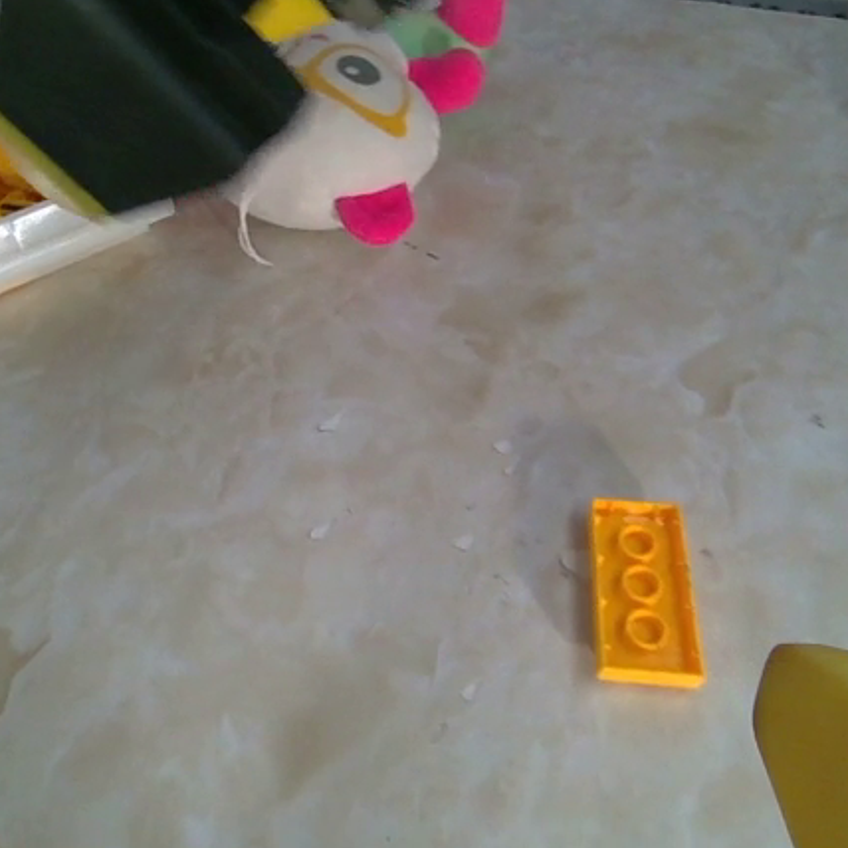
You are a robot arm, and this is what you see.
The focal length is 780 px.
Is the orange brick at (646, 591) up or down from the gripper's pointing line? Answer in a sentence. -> To aim directly at the orange brick at (646, 591), the end effector must shift, in its own frame, down.
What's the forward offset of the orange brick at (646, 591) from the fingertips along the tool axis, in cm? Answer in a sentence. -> In the gripper's forward direction, the gap from the tips to the orange brick at (646, 591) measures 14.0 centimetres.
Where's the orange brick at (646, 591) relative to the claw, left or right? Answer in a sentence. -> Relative to the end effector, the orange brick at (646, 591) falls on the right.
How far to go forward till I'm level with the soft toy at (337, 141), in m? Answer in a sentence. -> In the pointing direction, the distance still to close between the jaws and the soft toy at (337, 141) is 0.300 metres.
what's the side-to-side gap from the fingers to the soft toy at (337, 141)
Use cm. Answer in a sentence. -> To be in line with the soft toy at (337, 141), the fingertips should slide 1.4 centimetres left.
